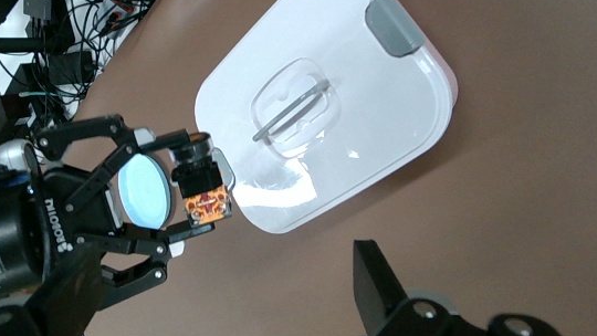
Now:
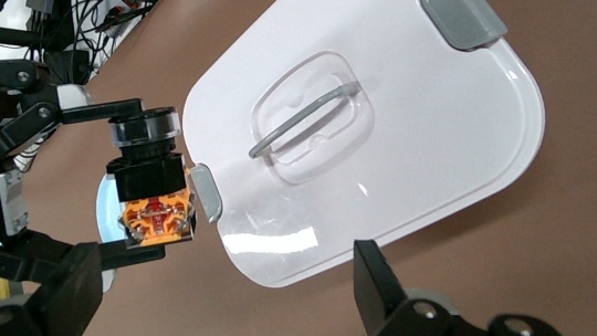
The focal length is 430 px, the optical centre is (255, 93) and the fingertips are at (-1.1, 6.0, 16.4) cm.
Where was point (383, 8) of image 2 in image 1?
[340, 26]
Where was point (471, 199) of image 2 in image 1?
[410, 157]
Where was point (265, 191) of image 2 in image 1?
[267, 164]
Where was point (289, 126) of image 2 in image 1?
[281, 117]
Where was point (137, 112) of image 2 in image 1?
[187, 141]
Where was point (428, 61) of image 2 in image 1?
[374, 64]
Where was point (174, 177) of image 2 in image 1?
[215, 179]
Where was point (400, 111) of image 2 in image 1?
[358, 100]
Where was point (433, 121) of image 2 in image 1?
[381, 106]
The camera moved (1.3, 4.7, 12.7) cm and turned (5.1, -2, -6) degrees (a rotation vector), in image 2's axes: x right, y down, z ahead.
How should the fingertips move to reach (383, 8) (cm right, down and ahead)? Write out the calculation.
In image 1: (340, 26)
Lens distortion: small
With the camera's turn undone = (340, 26) rotated by (-5.1, 2, 6) degrees = (359, 74)
Shift in y = 74 - 8 = 66 px
Pixels from centre = 74 - 93 = -19 px
Depth = (focal length * move down - pixels from centre * move ahead) / shift = (430 * 4.7 - (-19) * 12.7) / 66 = (2021 - (-241.3)) / 66 = 2262.3 / 66 = 34.3 cm
Right of the camera = (x - centre x) * depth / focal length = (383 - 255) * 34.3 / 430 = 10.2 cm
Down from the camera = (y - centre y) * depth / focal length = (8 - 93) * 34.3 / 430 = -6.8 cm
From the fingertips = (right, down, depth) - fingertips = (10.2, -6.8, 34.3) - (-1.1, 6.0, 16.4) = (11.3, -12.8, 17.9) cm
If I closed now, would that point be between the fingertips? no
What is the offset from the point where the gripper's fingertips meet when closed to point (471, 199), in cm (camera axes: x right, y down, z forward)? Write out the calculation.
In image 1: (410, 157)
Lens distortion: small
With the camera's turn undone = (410, 157) rotated by (-5.1, 2, 6) degrees = (420, 215)
Shift in x = 420 - 471 = -51 px
Pixels from centre = 420 - 255 = 165 px
Depth = (focal length * move right - pixels from centre * move ahead) / shift = (430 * 1.3 - 165 * 12.7) / (-51) = (559 - 2095.5) / (-51) = -1536.5 / (-51) = 30.1 cm
Right of the camera = (x - centre x) * depth / focal length = (471 - 255) * 30.1 / 430 = 15.1 cm
Down from the camera = (y - centre y) * depth / focal length = (199 - 93) * 30.1 / 430 = 7.4 cm
From the fingertips = (right, down, depth) - fingertips = (15.1, 7.4, 30.1) - (-1.1, 6.0, 16.4) = (16.2, 1.4, 13.7) cm
If I closed now, would that point be between the fingertips? no
